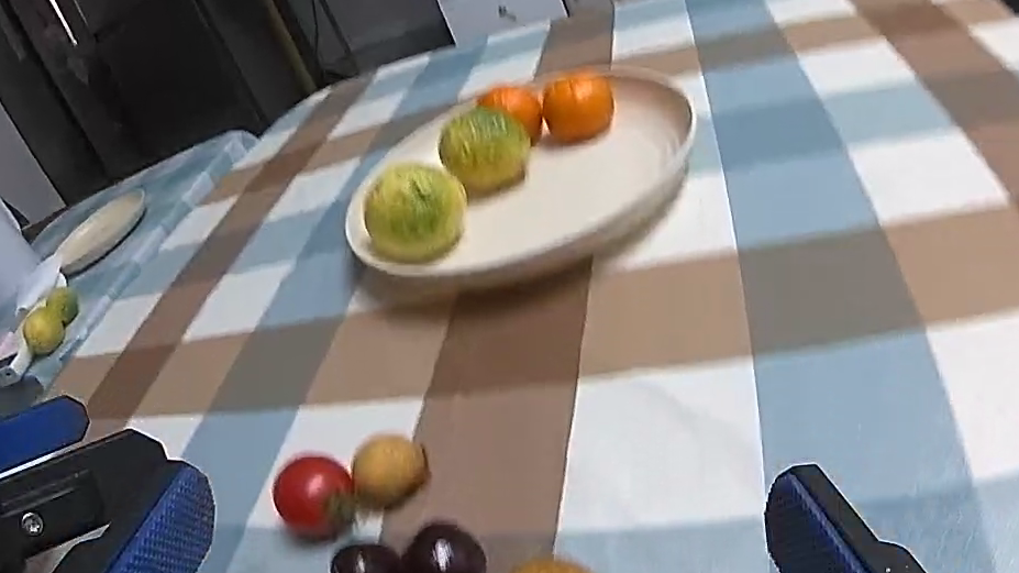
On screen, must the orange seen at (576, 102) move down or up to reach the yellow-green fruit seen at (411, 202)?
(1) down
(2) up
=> 1
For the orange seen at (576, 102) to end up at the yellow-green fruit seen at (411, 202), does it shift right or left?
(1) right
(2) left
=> 2
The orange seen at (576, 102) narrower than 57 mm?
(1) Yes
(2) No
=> 1
